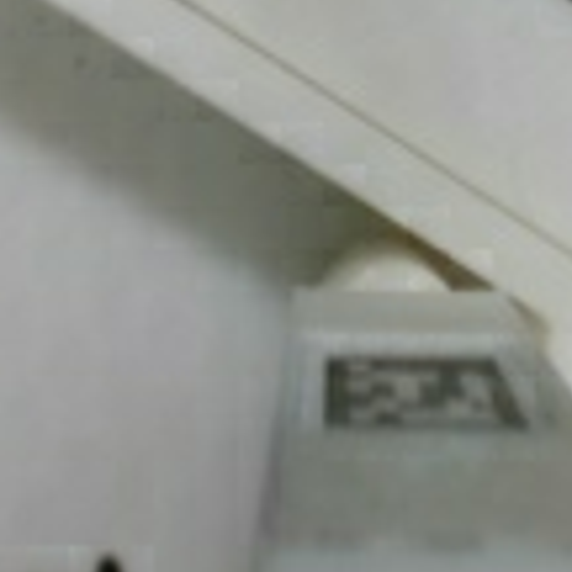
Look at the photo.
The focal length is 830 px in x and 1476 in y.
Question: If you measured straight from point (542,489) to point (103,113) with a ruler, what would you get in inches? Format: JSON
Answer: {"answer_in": 4.0}

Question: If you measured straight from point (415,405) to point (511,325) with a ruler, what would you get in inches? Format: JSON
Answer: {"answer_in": 1.2}

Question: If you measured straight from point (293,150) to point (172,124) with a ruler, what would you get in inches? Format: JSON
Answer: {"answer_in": 1.3}

